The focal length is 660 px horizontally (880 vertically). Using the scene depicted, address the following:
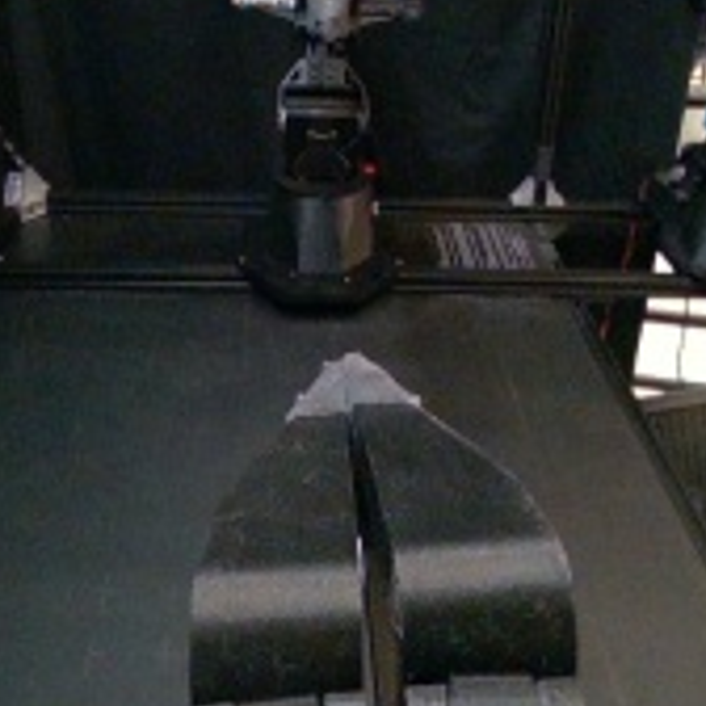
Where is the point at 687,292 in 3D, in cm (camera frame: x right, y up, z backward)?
(43.7, 6.1, -87.8)

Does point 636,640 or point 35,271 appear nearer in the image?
point 636,640

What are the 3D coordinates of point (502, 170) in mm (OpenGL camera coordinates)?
(227, 210, -1006)

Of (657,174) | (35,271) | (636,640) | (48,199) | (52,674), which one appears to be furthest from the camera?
(657,174)

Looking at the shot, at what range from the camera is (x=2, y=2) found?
793 mm

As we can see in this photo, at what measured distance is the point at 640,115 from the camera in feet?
3.273

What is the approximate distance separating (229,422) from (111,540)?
0.144 m

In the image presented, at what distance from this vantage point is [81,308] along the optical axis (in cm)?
74.2

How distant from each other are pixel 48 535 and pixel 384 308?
418mm

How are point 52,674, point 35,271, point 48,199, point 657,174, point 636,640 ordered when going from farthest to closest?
point 657,174
point 48,199
point 35,271
point 636,640
point 52,674

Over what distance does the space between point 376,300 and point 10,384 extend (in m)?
0.411

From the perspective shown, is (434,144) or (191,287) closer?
(191,287)

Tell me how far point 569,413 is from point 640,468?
3.05 inches

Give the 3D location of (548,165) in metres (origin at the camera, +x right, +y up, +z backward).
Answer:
(0.294, 0.212, -0.995)

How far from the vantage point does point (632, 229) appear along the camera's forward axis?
1096 mm

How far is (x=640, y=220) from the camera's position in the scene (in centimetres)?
102.4

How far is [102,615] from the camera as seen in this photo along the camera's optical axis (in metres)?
0.483

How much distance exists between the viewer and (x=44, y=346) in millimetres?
688

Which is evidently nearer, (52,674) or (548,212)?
(52,674)

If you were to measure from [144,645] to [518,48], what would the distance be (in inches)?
30.18

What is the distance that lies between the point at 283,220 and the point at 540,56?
432 mm

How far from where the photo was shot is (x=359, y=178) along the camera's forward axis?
0.776 meters

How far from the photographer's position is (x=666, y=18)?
0.938m
